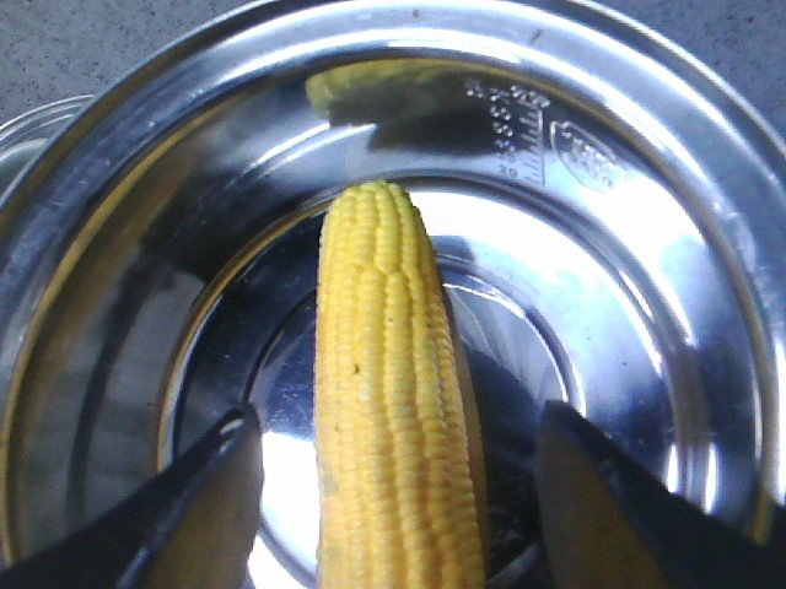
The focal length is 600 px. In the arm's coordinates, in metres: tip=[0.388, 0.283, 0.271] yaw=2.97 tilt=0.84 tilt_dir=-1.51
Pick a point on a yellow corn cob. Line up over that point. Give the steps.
Yellow corn cob: pixel (386, 404)
Spot straight below the gripper: (445, 476)
Offset right in the image ≈ -0.014 m
Offset up in the image ≈ 0.019 m
Image right, in the arm's axes = (cos(yaw), sin(yaw)) = (cos(2.97), sin(2.97)) = (-0.985, 0.171)
Image up, in the arm's axes = (-sin(yaw), cos(yaw)) = (-0.171, -0.985)
Move = offset right · image right + offset up · image up = -0.014 · (-0.985, 0.171) + 0.019 · (-0.171, -0.985) = (0.011, -0.021) m
New position = tip + move = (0.388, 0.283) + (0.011, -0.021) = (0.399, 0.262) m
Length of the move = √(0.011² + (-0.021)²) = 0.024 m
Lined up already (within 0.02 m)? 0.024 ≥ 0.02, so no
